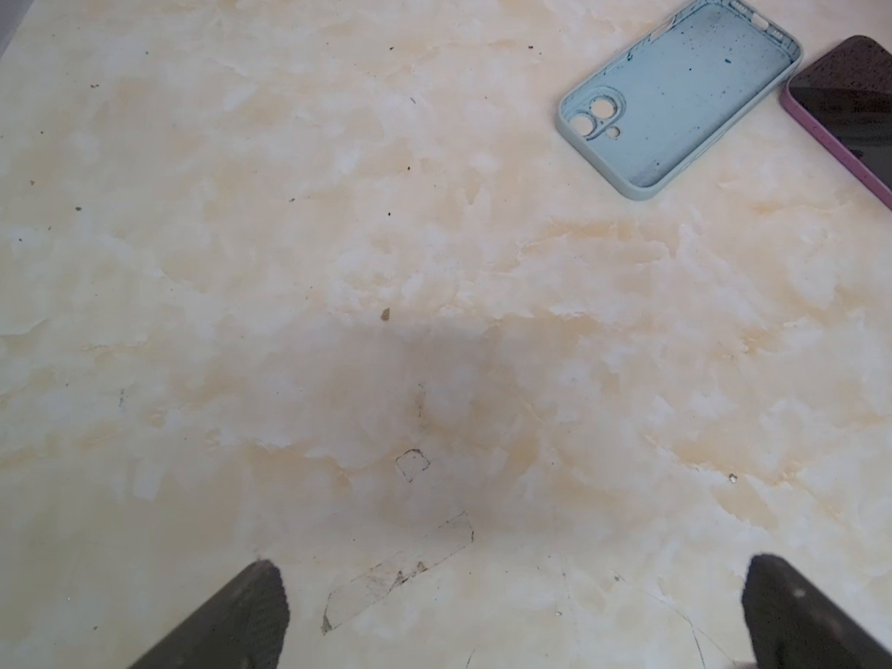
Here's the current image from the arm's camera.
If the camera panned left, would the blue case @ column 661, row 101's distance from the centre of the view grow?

Yes

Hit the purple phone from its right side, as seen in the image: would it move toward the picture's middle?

Yes

